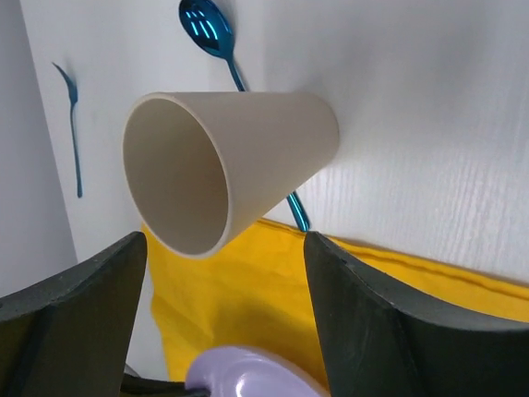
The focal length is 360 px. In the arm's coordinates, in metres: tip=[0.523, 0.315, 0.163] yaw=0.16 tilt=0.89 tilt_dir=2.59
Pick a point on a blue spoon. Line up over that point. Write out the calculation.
Blue spoon: pixel (203, 21)
Where the gripper would land: (363, 168)
Gap right in the picture ≈ -0.123 m
Gap up in the picture ≈ 0.095 m
Picture right, in the arm's axes = (cos(yaw), sin(yaw)) = (cos(0.16), sin(0.16)) = (0.987, 0.159)
Picture up, in the arm's axes = (-sin(yaw), cos(yaw)) = (-0.159, 0.987)
Move = gap right × picture right + gap up × picture up = -0.123 × (0.987, 0.159) + 0.095 × (-0.159, 0.987) = (-0.137, 0.074) m
Target = tip + move = (0.523, 0.315) + (-0.137, 0.074) = (0.386, 0.389) m
Length of the move = √((-0.137)² + 0.074²) = 0.156 m
Lined up to begin with (within 0.02 m)? 0.156 ≥ 0.02, so no
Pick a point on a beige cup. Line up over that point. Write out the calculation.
Beige cup: pixel (179, 161)
Where the gripper would land: (363, 168)
Gap right in the picture ≈ -0.078 m
Gap up in the picture ≈ 0.008 m
Picture right, in the arm's axes = (cos(yaw), sin(yaw)) = (cos(0.16), sin(0.16)) = (0.987, 0.159)
Picture up, in the arm's axes = (-sin(yaw), cos(yaw)) = (-0.159, 0.987)
Move = gap right × picture right + gap up × picture up = -0.078 × (0.987, 0.159) + 0.008 × (-0.159, 0.987) = (-0.078, -0.005) m
Target = tip + move = (0.523, 0.315) + (-0.078, -0.005) = (0.445, 0.310) m
Length of the move = √((-0.078)² + (-0.005)²) = 0.078 m
Lined up to begin with (within 0.02 m)? 0.078 ≥ 0.02, so no
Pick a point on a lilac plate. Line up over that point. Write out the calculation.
Lilac plate: pixel (240, 375)
Where the gripper would land: (363, 168)
Gap right in the picture ≈ -0.107 m
Gap up in the picture ≈ -0.265 m
Picture right, in the arm's axes = (cos(yaw), sin(yaw)) = (cos(0.16), sin(0.16)) = (0.987, 0.159)
Picture up, in the arm's axes = (-sin(yaw), cos(yaw)) = (-0.159, 0.987)
Move = gap right × picture right + gap up × picture up = -0.107 × (0.987, 0.159) + (-0.265) × (-0.159, 0.987) = (-0.063, -0.279) m
Target = tip + move = (0.523, 0.315) + (-0.063, -0.279) = (0.460, 0.036) m
Length of the move = √((-0.063)² + (-0.279)²) = 0.286 m
Lined up to begin with (within 0.02 m)? 0.286 ≥ 0.02, so no
